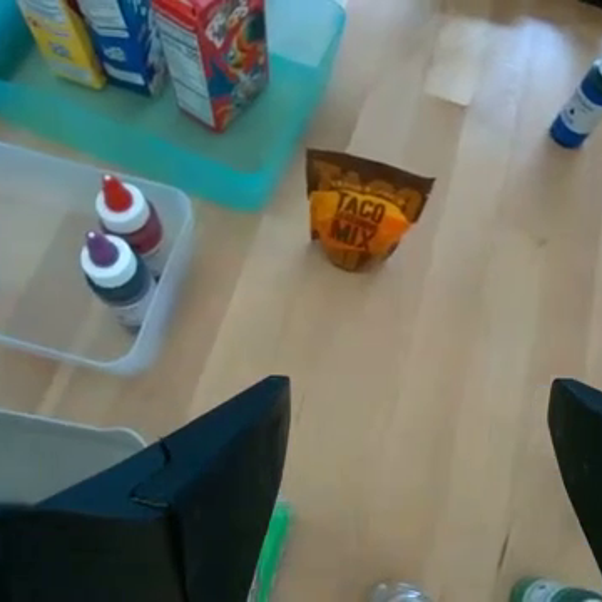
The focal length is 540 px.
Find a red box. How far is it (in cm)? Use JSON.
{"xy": [213, 30], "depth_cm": 36.9}
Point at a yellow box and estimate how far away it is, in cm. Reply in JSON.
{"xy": [52, 34], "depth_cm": 40.4}
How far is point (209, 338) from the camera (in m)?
0.40
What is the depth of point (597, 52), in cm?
55.8
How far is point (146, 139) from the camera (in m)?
0.38
